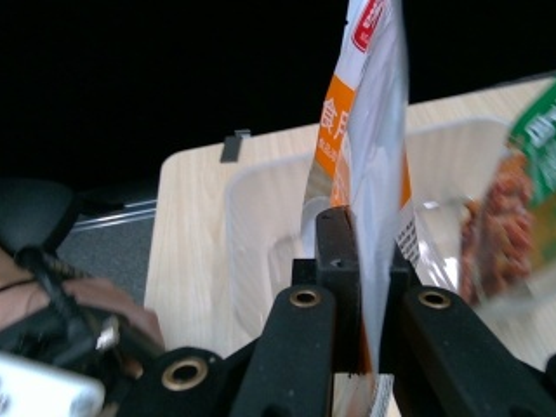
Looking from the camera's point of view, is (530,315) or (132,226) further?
(132,226)

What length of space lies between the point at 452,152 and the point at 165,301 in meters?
0.29

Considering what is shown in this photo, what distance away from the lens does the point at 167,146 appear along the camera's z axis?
107.0 centimetres

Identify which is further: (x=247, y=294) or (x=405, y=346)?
(x=247, y=294)

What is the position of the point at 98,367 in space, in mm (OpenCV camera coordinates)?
(-84, 75, 184)

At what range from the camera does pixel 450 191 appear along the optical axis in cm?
35.4

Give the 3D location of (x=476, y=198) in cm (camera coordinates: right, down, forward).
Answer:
(19.3, -0.9, 35.0)

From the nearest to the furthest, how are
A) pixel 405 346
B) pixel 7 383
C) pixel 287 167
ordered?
pixel 405 346 < pixel 7 383 < pixel 287 167

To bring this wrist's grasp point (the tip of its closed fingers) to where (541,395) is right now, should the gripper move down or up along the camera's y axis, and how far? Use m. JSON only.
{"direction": "down", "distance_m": 0.017}

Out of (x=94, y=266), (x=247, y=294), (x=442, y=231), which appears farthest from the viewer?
(x=94, y=266)

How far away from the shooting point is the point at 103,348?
18.4cm

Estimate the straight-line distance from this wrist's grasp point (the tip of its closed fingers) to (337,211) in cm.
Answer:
0.6

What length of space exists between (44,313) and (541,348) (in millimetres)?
320

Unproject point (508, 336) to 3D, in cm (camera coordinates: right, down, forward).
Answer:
(17.7, 9.8, 27.5)

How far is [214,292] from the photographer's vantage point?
13.82 inches

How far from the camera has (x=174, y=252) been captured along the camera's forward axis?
388 mm

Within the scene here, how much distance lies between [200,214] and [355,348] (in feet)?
1.15

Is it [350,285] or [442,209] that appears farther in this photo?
[442,209]

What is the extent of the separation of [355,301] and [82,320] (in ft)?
0.52

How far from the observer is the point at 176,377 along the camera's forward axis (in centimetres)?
5.7

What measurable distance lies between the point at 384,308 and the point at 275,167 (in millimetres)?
243

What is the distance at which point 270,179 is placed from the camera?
317mm

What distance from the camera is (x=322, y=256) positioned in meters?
0.08

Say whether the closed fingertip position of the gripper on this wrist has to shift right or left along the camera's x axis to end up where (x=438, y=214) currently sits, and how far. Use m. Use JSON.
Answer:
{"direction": "right", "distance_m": 0.138}

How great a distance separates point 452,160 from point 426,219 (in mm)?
62

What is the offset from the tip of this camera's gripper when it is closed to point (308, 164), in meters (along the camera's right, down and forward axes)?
(0.008, -0.043, 0.200)

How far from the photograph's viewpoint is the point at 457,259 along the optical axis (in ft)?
1.05
